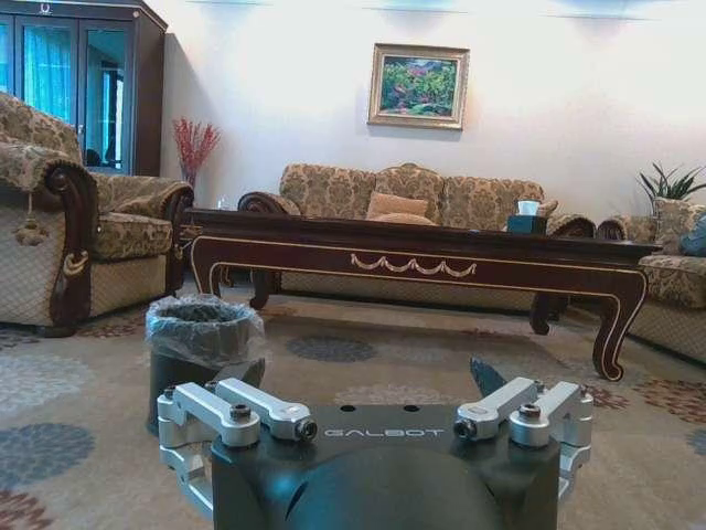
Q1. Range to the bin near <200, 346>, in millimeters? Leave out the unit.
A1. 913

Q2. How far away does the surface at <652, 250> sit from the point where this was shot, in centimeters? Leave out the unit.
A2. 145.2

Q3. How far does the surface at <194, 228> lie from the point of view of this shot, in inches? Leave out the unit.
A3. 92.8

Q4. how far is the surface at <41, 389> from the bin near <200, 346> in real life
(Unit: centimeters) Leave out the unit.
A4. 56.8

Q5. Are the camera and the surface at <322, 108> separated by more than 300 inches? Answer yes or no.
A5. No.

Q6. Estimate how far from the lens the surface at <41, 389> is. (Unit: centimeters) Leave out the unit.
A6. 113.5

